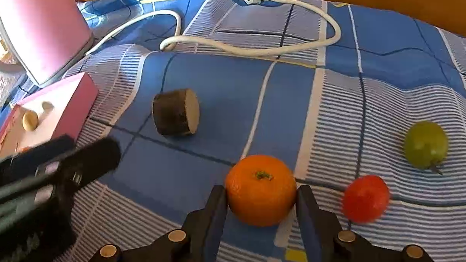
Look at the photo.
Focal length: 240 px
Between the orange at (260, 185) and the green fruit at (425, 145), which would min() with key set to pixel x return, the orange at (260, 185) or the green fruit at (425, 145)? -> the orange
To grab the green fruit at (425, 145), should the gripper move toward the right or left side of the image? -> right
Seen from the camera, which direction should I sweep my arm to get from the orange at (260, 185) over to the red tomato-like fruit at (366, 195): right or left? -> right
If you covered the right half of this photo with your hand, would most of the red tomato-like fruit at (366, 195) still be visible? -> no
